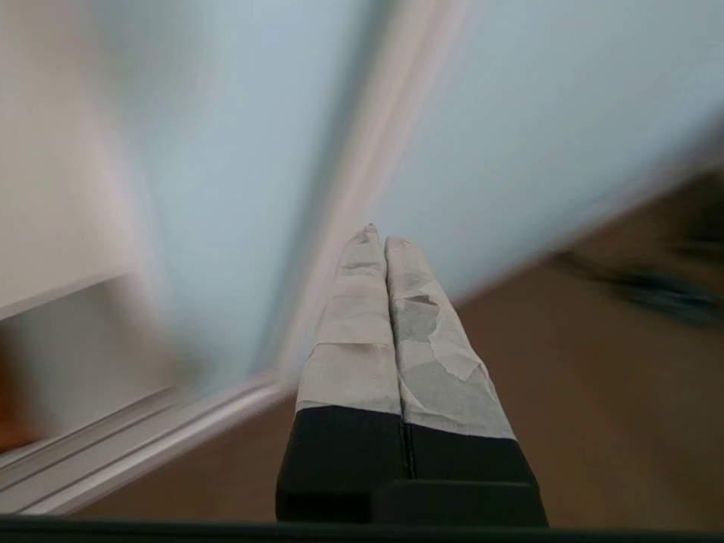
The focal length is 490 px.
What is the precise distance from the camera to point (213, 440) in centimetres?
88.8

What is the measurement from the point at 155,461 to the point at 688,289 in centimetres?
124.8

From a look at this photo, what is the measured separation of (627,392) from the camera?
4.018ft

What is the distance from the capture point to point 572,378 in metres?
1.200

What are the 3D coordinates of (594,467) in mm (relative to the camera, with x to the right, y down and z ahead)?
(521, 440, 1106)

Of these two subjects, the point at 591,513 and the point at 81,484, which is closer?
the point at 81,484

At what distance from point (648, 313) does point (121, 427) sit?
1.296 m

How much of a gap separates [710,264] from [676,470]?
0.503 meters

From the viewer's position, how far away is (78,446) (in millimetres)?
773

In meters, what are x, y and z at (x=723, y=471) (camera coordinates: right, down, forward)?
(0.749, 0.416, 1.033)

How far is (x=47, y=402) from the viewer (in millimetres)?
744

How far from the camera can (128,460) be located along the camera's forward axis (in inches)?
31.08

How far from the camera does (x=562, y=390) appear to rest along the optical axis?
1.178 m

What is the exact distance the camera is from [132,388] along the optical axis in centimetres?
83.1

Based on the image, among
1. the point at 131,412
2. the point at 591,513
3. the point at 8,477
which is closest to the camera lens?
the point at 8,477

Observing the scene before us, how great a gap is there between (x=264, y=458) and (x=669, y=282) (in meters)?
1.027

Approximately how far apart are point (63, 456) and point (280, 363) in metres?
0.376

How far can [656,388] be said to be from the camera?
1251 millimetres

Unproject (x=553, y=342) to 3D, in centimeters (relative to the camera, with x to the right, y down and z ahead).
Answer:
(47.3, 17.7, 122.3)

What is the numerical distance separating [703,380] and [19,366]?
4.502 ft

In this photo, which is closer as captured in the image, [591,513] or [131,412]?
[131,412]

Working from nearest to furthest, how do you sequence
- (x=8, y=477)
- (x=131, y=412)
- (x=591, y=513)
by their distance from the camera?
(x=8, y=477) < (x=131, y=412) < (x=591, y=513)

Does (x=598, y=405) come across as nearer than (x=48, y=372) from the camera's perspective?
No
